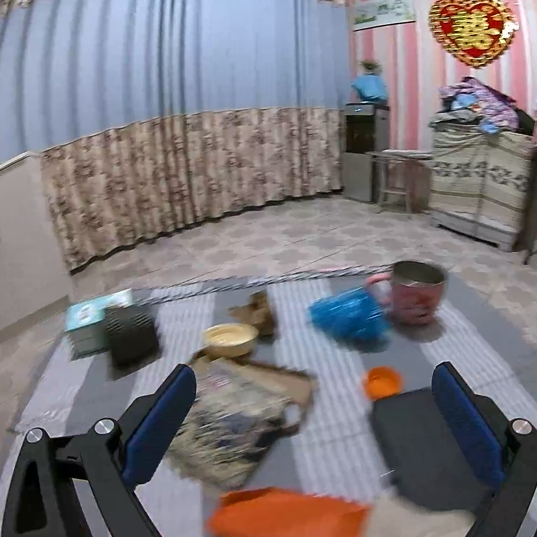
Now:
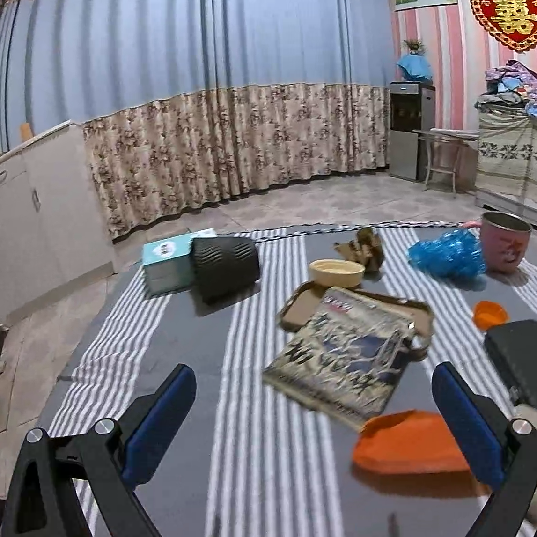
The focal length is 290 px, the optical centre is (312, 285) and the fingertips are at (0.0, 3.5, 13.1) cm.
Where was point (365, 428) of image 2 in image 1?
[224, 500]
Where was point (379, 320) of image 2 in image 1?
[253, 396]
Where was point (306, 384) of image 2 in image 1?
[181, 455]
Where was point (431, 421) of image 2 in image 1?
[288, 498]
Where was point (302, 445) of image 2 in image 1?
[178, 505]
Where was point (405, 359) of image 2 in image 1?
[272, 436]
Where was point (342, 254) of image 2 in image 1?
[241, 317]
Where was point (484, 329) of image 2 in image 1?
[371, 400]
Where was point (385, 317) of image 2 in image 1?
[258, 393]
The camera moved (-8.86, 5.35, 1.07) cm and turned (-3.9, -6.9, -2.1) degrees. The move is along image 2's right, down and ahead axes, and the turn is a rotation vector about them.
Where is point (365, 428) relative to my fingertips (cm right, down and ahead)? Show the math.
In image 1: (224, 500)
Lens distortion: too large to triangulate
Depth ≈ 17.7 cm
Right of the camera ≈ 3.6 cm
Down from the camera ≈ 9.7 cm
From the fingertips = (right, down, depth) − fingertips = (3.6, 9.7, 17.7) − (0.0, 3.5, 13.1) = (3.6, 6.2, 4.6) cm
Would closing now pinch that exact spot? no
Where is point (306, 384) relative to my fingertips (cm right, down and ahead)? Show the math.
In image 1: (181, 455)
Lens distortion: too large to triangulate
Depth ≈ 21.1 cm
Right of the camera ≈ -0.4 cm
Down from the camera ≈ 7.5 cm
From the fingertips = (right, down, depth) − fingertips = (-0.4, 7.5, 21.1) − (0.0, 3.5, 13.1) = (-0.4, 4.0, 8.0) cm
Would closing now pinch that exact spot? no
